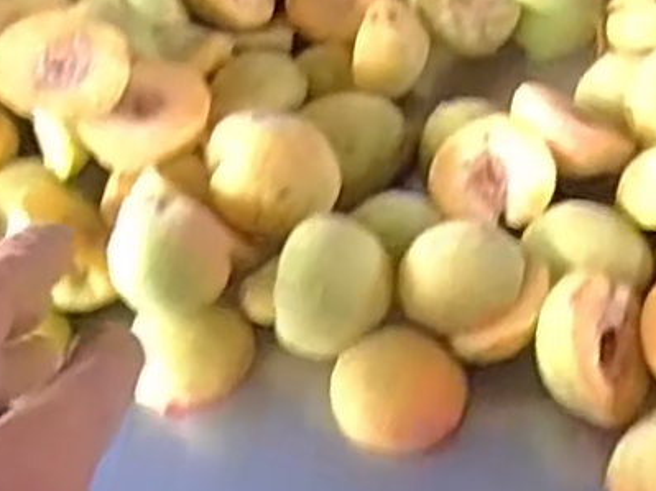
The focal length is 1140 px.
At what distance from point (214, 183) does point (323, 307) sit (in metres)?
0.08

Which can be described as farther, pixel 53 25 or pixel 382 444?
pixel 53 25

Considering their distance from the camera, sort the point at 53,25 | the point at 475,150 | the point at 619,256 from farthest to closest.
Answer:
the point at 53,25, the point at 475,150, the point at 619,256

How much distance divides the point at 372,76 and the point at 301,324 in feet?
0.54

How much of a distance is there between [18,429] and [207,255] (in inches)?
7.33

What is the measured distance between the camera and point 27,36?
0.62 meters

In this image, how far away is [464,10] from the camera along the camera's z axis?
0.65 meters

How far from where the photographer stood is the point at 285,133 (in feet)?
1.78

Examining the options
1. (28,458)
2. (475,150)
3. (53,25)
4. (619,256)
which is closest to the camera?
(28,458)

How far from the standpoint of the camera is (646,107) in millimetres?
570

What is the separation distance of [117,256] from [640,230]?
0.24 m

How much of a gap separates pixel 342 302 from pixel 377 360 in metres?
0.03

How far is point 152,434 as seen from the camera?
20.02 inches

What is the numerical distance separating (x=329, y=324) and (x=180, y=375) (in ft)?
0.23

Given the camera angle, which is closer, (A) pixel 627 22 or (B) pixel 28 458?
(B) pixel 28 458

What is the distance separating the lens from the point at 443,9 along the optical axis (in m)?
0.65

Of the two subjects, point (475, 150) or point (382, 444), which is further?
point (475, 150)

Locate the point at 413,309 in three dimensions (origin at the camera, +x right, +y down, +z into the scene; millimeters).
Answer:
(38, 28, 503)

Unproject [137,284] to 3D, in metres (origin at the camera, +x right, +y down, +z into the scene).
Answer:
(-0.085, 0.017, 0.527)

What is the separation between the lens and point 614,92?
0.58 meters

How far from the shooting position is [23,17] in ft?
2.05

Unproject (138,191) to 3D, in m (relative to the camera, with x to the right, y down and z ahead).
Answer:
(-0.084, -0.025, 0.524)

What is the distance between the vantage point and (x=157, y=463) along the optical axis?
0.51m
